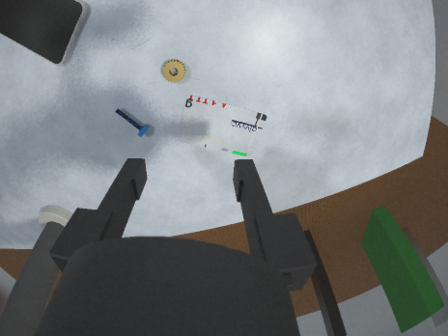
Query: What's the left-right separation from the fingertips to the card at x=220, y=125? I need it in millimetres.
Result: 28 mm to the right.
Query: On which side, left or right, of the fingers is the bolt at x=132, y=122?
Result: Left.
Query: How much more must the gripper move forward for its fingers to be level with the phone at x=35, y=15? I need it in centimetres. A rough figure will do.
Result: 6 cm.
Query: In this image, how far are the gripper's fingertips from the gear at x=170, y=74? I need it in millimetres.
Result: 95 mm.
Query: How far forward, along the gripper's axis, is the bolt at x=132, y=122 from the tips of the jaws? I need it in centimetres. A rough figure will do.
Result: 7 cm.
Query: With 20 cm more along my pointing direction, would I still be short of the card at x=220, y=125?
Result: No.
